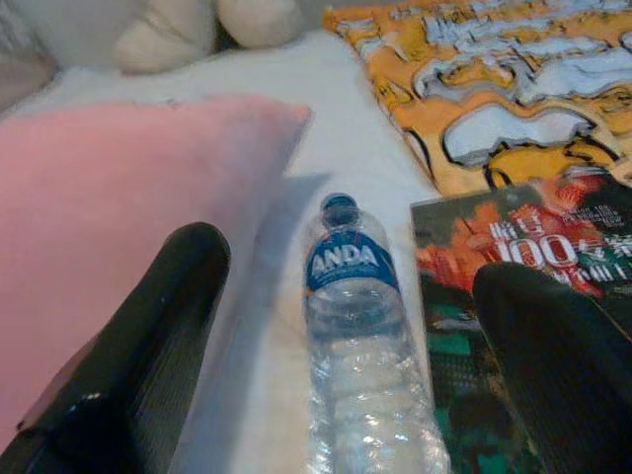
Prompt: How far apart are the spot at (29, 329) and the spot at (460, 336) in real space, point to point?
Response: 20.8 centimeters

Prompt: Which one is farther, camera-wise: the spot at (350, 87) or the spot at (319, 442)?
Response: The spot at (350, 87)

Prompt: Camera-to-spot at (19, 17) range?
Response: 102.5 centimeters

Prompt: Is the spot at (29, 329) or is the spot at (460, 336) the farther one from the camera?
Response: The spot at (460, 336)

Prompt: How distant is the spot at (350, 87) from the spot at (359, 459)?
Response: 57.2 centimeters

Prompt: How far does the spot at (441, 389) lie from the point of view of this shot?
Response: 21.3 centimeters

